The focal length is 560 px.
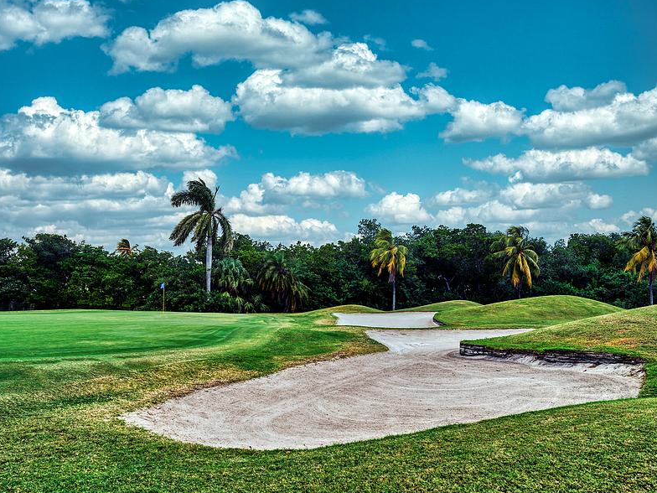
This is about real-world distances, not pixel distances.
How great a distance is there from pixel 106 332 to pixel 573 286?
201 feet

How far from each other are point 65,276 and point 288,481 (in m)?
69.2

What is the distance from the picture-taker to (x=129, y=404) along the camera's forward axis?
1172 cm

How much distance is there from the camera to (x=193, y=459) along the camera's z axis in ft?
27.2

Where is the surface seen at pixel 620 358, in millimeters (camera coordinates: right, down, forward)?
(8480, 3253, 16416)

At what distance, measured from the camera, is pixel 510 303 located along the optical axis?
41.0 metres

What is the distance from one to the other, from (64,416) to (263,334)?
517 inches

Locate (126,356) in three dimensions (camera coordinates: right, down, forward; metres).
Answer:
(-5.63, 3.08, 15.59)

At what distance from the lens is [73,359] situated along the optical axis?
1447 cm

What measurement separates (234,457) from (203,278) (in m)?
55.9

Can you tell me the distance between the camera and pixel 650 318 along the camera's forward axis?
68.2 ft

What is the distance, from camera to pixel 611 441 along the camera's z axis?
7.36m

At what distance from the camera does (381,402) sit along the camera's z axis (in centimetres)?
1353

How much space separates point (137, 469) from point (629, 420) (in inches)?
280

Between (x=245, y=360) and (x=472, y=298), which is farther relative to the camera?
(x=472, y=298)

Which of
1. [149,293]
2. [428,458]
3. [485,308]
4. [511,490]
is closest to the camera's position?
[511,490]

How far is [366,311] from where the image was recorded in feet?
163

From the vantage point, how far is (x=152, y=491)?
6826 millimetres

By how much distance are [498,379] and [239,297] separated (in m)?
44.4

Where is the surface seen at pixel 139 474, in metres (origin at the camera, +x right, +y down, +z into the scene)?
(-2.54, 3.06, 7.50)

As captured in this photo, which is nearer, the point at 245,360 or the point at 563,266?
the point at 245,360

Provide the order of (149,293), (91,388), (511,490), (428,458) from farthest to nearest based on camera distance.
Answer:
(149,293) > (91,388) > (428,458) > (511,490)

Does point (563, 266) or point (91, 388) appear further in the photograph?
point (563, 266)
